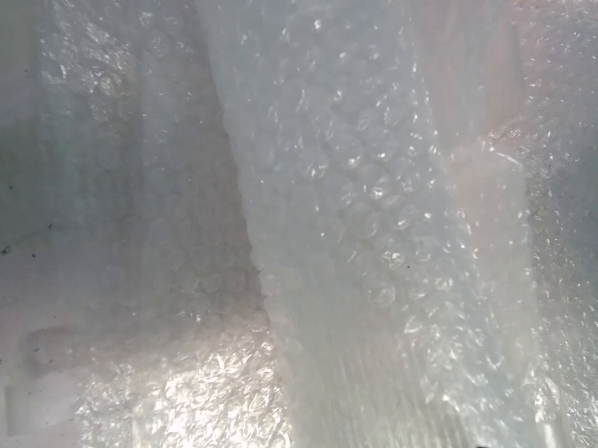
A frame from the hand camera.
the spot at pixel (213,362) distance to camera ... 163 millimeters
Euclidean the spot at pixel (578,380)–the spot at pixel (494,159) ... 139 millimeters
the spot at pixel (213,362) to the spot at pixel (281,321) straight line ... 36 millimeters
